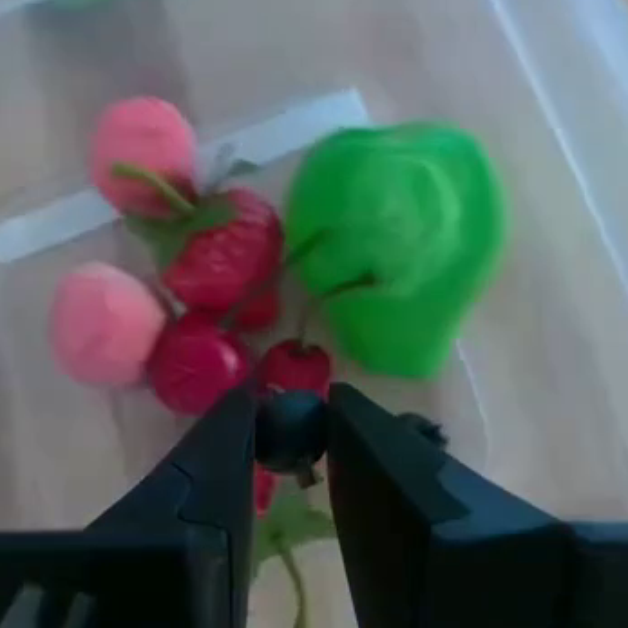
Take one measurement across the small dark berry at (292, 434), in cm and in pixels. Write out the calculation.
True span ≈ 1.5 cm
Edge pixels: (292, 391), (292, 475)
Span in pixels = 475 - 391 = 84 px
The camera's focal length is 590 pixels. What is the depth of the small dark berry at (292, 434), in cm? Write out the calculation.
Depth = focal length * true span / span in pixels = 590 * 1.5 / 84 = 10.5 cm
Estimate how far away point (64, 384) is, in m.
0.162
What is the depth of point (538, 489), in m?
0.152
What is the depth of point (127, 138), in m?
0.142
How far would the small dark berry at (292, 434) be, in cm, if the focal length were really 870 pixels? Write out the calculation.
Depth = focal length * true span / span in pixels = 870 * 1.5 / 84 = 15.5 cm
